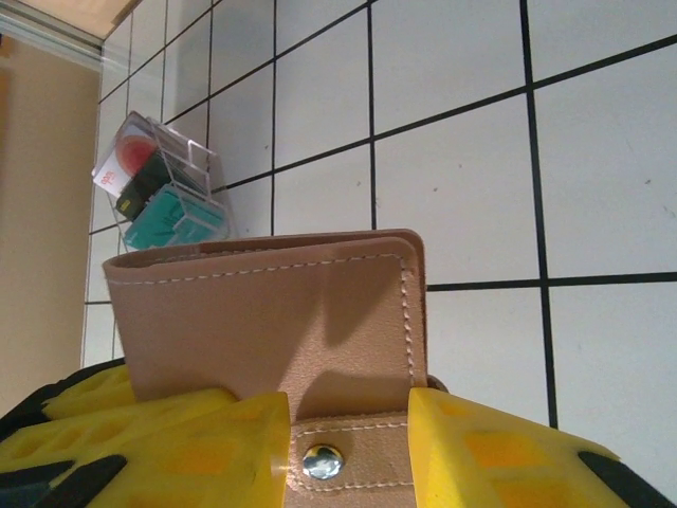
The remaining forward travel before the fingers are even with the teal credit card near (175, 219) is 26.3 cm.
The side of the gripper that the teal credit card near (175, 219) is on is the left.
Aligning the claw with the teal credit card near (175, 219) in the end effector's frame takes 14.2 cm to the left and 5.6 cm down.
